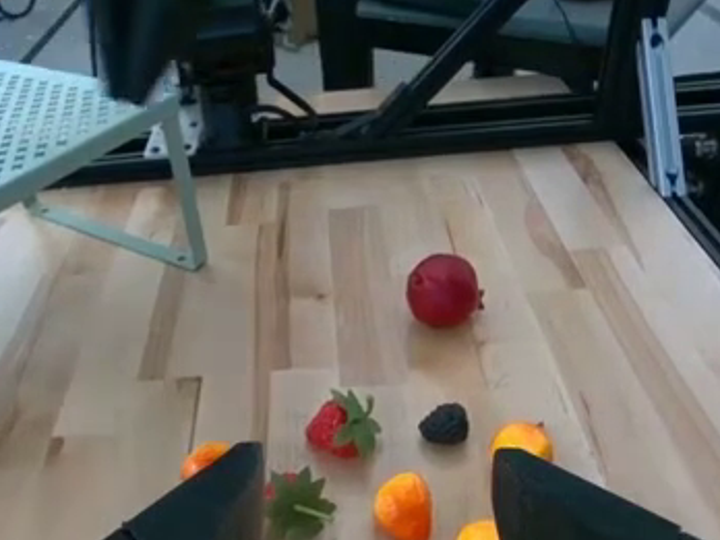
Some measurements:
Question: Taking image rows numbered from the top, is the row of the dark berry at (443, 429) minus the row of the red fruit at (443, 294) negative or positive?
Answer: positive

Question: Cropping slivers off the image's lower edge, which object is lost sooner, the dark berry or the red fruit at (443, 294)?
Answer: the dark berry

